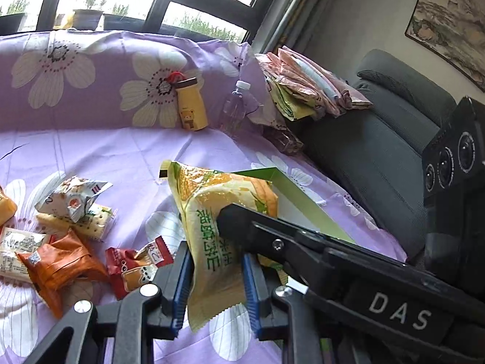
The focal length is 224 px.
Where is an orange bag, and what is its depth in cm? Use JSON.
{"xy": [60, 264], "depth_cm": 16.4}
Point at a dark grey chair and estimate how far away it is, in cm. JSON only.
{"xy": [385, 136], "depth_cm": 69.3}
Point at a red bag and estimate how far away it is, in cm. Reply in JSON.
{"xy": [133, 268], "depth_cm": 22.2}
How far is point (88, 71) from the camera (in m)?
0.39
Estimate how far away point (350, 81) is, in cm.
105.1
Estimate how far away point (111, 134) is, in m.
0.42
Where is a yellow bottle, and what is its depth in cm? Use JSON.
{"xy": [192, 109], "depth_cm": 54.9}
